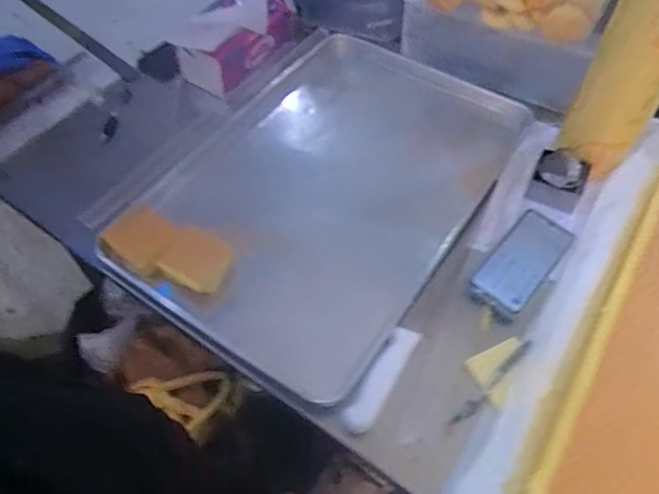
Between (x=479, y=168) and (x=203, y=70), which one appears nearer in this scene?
(x=479, y=168)

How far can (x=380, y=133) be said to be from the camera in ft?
2.827

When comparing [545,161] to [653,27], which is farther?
[545,161]

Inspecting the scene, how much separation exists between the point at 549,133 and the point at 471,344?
1.218 feet

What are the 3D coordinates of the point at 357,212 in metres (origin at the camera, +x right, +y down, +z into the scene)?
(0.041, -0.051, 0.770)

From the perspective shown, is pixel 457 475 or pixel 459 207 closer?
pixel 457 475

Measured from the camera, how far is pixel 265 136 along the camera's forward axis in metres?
0.827

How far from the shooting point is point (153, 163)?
0.779 m

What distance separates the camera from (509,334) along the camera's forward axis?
2.115 feet

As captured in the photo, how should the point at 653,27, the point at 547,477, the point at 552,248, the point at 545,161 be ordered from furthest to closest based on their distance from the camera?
the point at 545,161, the point at 552,248, the point at 653,27, the point at 547,477

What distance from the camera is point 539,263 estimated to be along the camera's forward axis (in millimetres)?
688

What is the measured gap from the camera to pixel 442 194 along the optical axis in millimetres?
771

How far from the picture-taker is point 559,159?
0.758m

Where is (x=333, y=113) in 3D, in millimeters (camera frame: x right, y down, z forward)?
(6, -224, 886)

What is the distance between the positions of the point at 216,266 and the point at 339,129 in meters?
0.332

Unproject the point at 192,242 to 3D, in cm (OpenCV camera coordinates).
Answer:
(-17.3, -0.5, 67.1)

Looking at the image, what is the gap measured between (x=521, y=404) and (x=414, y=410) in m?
0.119

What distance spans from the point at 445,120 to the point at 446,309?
1.130 feet

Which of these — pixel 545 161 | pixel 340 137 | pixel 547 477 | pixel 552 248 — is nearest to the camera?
pixel 547 477

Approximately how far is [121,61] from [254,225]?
441 mm

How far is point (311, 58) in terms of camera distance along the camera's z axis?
3.018ft

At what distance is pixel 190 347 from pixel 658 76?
0.659 m

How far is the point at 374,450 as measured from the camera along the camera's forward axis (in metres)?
0.578
